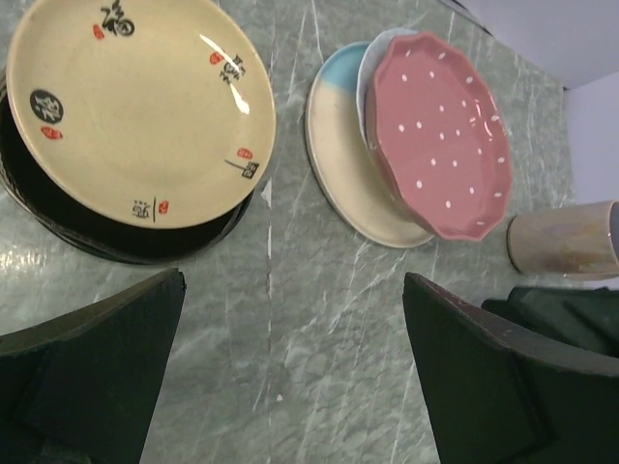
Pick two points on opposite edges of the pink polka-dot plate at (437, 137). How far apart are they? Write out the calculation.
Physical span ≈ 19.0 cm
Edges: (399, 37), (475, 240)
Apparent span = √((475 − 399)² + (240 − 37)²) = 217 px
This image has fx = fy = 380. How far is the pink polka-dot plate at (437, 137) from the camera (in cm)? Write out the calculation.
Depth = focal length × physical span ÷ apparent span = 380 × 19.0 ÷ 217 = 33.3 cm
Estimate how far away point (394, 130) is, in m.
0.317
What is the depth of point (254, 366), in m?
0.285
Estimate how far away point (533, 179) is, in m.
0.572
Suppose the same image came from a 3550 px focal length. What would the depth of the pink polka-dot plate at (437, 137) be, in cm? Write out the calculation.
Depth = focal length × physical span ÷ apparent span = 3550 × 19.0 ÷ 217 = 310.8 cm
